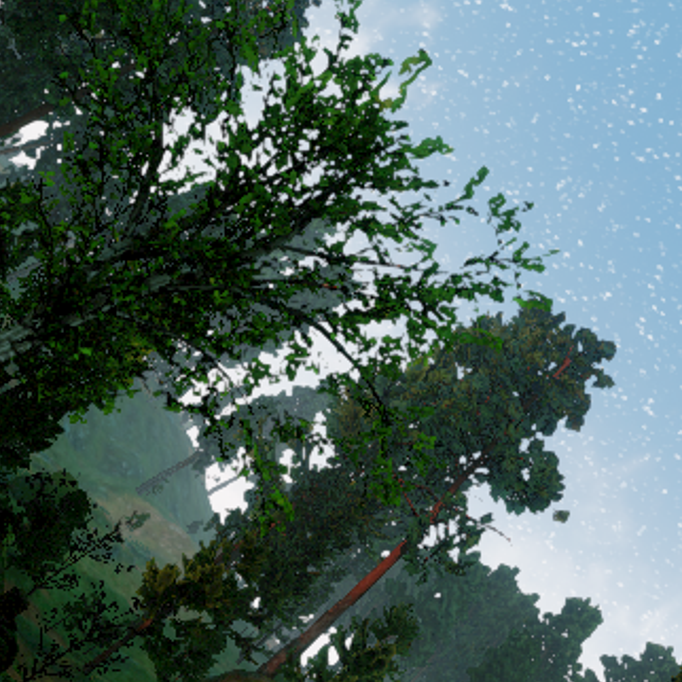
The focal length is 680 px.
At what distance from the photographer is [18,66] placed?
78.3 metres

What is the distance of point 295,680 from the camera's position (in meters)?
57.0

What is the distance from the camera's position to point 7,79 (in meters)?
78.5

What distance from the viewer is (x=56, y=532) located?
36.9 meters

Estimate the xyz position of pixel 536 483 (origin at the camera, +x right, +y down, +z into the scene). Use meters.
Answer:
(20.98, 14.61, 70.40)

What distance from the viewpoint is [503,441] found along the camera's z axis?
74031 millimetres

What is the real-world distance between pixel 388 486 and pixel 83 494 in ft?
83.5

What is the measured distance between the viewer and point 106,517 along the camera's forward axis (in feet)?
268

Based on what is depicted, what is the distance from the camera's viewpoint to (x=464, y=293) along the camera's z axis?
15899 mm

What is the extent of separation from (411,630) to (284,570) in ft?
43.6

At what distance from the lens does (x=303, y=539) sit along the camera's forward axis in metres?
71.9

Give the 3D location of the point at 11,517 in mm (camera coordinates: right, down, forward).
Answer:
(-3489, 1859, 8002)

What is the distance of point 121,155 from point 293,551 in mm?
63586

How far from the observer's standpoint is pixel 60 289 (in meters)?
14.0

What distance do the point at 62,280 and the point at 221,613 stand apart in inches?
1302

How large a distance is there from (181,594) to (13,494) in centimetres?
3436

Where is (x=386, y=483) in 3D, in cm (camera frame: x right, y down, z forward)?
(121, 328, 1631)

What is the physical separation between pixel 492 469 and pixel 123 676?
42399mm
